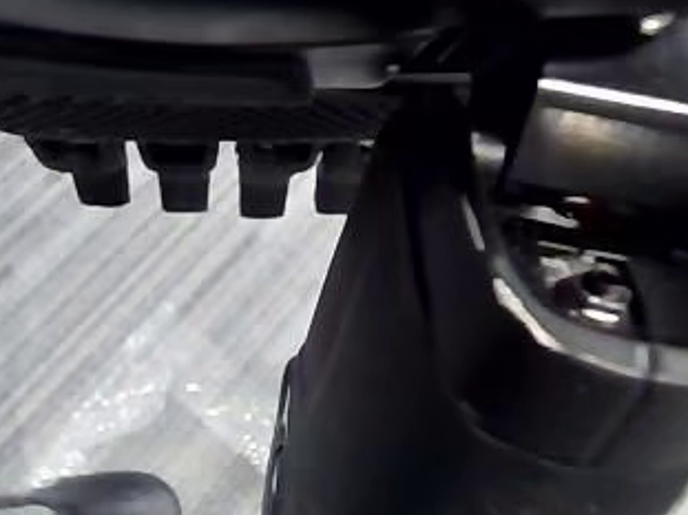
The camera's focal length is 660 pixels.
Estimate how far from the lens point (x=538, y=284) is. 5.4 cm
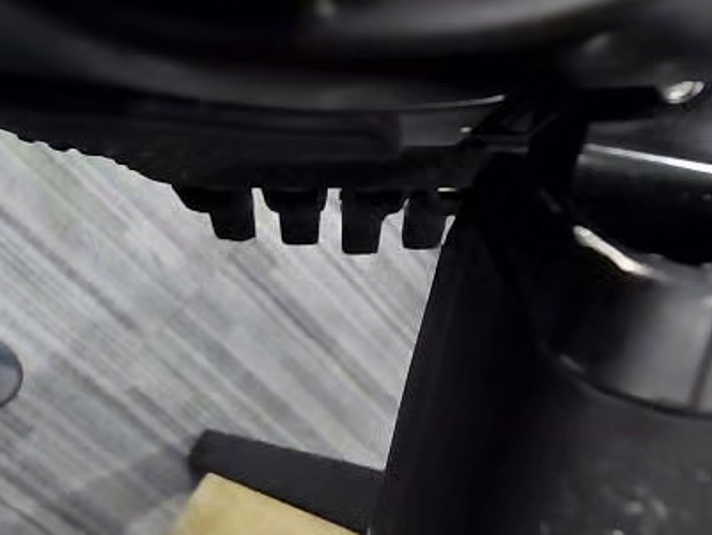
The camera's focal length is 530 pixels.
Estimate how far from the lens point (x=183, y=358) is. 62.7 cm
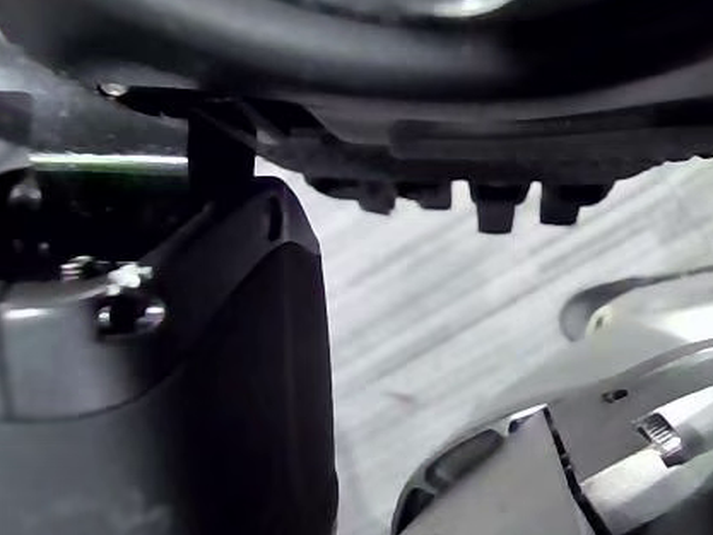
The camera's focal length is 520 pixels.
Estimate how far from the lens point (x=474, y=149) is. 6.6 cm
